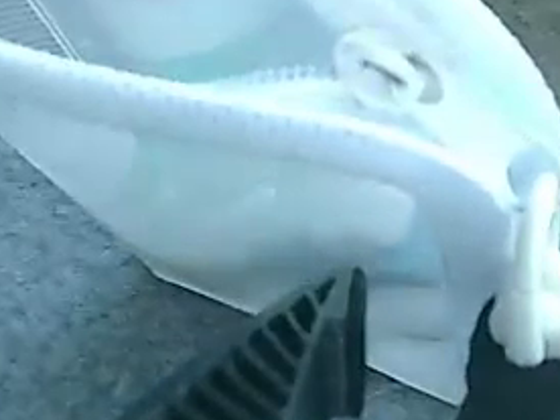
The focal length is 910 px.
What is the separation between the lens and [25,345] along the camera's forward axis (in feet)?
0.973

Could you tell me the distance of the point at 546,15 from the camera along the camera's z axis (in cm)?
43.1

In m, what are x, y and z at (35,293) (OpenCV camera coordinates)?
(-0.076, 0.025, 0.310)

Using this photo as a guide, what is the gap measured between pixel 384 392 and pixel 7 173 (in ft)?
0.516

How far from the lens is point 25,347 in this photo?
29.6 centimetres

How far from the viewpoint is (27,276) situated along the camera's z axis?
0.314 meters

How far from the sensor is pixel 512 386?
0.409 ft

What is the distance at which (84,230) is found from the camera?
328mm

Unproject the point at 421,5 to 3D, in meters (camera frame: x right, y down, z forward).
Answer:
(0.020, -0.029, 0.126)

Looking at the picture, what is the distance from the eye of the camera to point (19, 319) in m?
0.303

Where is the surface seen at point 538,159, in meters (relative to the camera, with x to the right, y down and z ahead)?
(0.035, -0.007, 0.122)

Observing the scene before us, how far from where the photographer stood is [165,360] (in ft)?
0.964

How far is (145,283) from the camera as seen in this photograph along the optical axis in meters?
0.314
